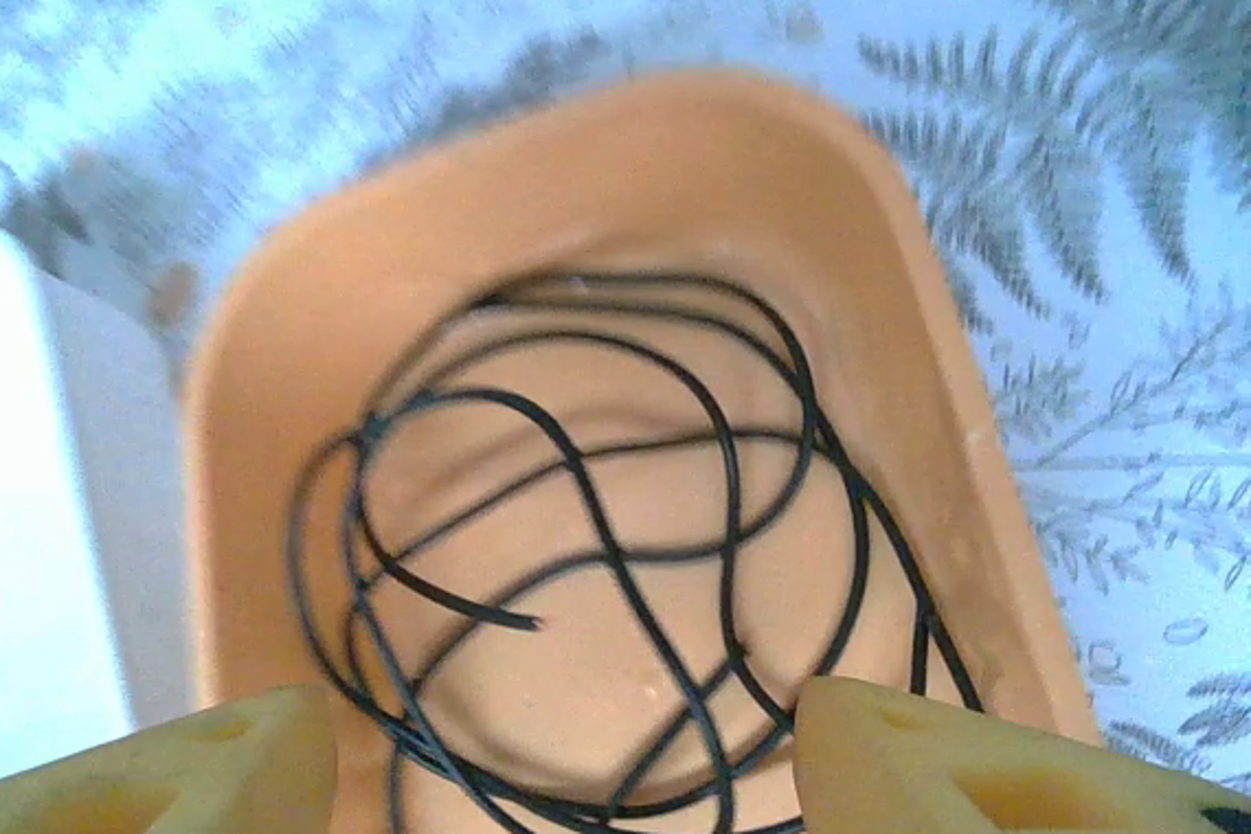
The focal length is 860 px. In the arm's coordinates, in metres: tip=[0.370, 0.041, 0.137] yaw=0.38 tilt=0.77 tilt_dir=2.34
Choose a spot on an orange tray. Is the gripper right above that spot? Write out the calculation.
Orange tray: at (736, 176)
Spot straight below the gripper: (735, 676)
Error right in the image ≈ 0.012 m
Error up in the image ≈ 0.111 m
Image right, in the arm's axes = (cos(yaw), sin(yaw)) = (cos(0.38), sin(0.38)) = (0.929, 0.371)
Image up, in the arm's axes = (-sin(yaw), cos(yaw)) = (-0.371, 0.929)
Move = error right × image right + error up × image up = 0.012 × (0.929, 0.371) + 0.111 × (-0.371, 0.929) = (-0.030, 0.108) m
New position = tip + move = (0.370, 0.041) + (-0.030, 0.108) = (0.340, 0.149) m
Length of the move = √((-0.030)² + 0.108²) = 0.112 m
Lined up (within 0.02 m)? 0.112 ≥ 0.02, so no
